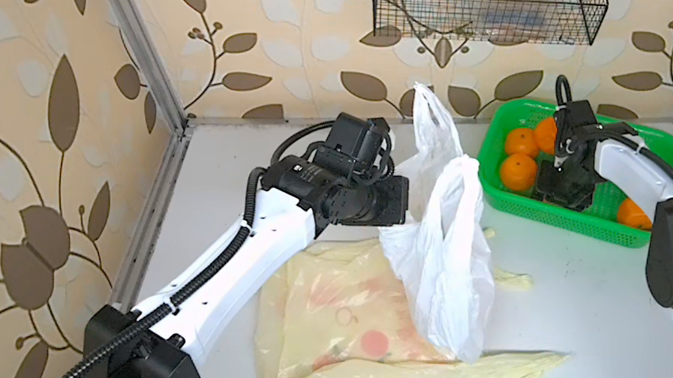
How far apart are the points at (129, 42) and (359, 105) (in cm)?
47.2
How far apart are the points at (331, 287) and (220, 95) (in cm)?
53.3
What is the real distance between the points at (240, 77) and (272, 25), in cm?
15.6
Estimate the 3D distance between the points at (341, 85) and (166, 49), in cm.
36.2
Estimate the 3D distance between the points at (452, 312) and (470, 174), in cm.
17.8
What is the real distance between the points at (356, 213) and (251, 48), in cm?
59.2
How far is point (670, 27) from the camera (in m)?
1.081
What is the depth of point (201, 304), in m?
0.463
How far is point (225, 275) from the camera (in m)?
0.484
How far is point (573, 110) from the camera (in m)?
0.892
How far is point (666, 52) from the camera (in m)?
1.124
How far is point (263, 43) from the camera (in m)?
1.108
